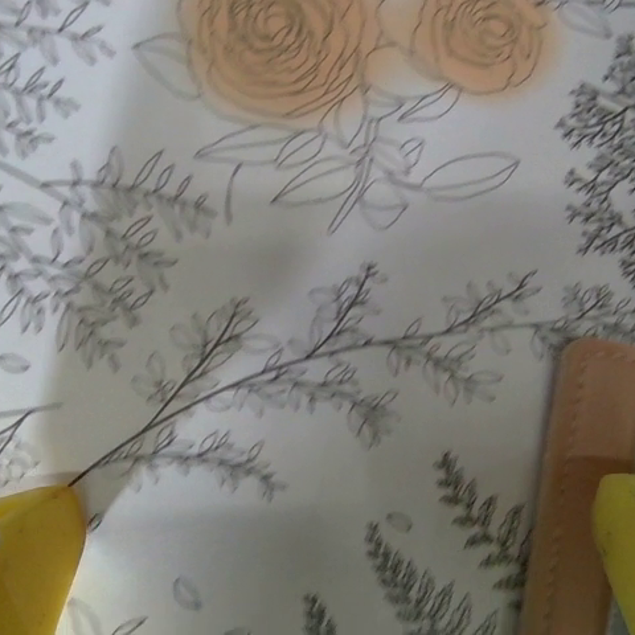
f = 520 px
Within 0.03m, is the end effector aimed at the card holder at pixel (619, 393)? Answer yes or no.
no
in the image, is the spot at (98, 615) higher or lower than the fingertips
lower
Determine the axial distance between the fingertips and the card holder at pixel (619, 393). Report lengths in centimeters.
1.5cm
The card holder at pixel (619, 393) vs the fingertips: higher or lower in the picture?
higher
